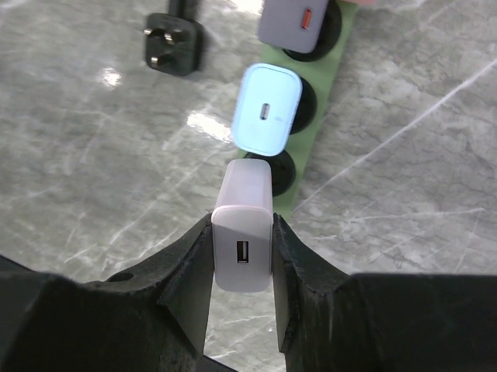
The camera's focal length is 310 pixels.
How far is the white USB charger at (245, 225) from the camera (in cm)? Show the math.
Real span: about 2.4 cm
Endpoints: (213, 225), (272, 225)
Span in the image = 272 - 213 = 59 px
Distance = focal length * real span / span in the image = 310 * 2.4 / 59 = 12.6 cm
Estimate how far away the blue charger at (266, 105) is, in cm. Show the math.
Real span: about 4.2 cm
Endpoints: (255, 152), (277, 66)
Span in the image = sqrt((277 - 255)^2 + (152 - 66)^2) = 89 px
Distance = focal length * real span / span in the image = 310 * 4.2 / 89 = 14.6 cm
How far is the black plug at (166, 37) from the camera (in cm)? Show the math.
Real span: about 3.5 cm
Endpoints: (146, 37), (202, 37)
Span in the image = 202 - 146 = 56 px
Distance = focal length * real span / span in the image = 310 * 3.5 / 56 = 19.4 cm
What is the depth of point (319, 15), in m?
0.136
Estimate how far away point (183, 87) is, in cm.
22.3
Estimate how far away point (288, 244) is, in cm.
10.3
